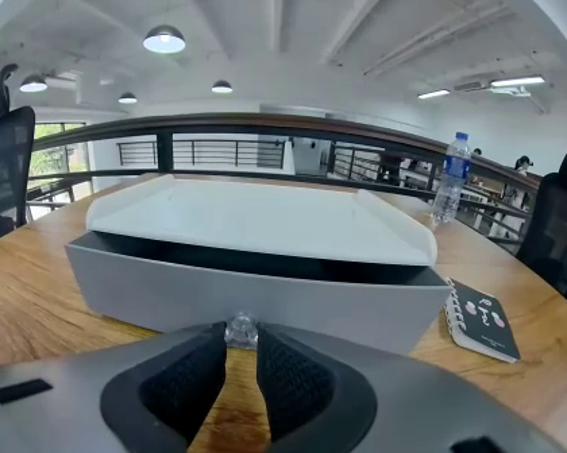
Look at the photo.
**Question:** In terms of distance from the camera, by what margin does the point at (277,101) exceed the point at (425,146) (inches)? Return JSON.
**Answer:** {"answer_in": 177.4}

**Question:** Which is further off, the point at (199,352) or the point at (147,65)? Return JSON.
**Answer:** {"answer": "point at (147,65)"}

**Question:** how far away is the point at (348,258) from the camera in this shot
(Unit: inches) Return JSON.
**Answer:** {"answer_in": 5.1}

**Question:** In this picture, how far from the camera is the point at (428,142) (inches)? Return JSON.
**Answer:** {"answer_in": 29.7}

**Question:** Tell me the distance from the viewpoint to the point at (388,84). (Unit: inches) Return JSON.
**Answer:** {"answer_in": 189.2}

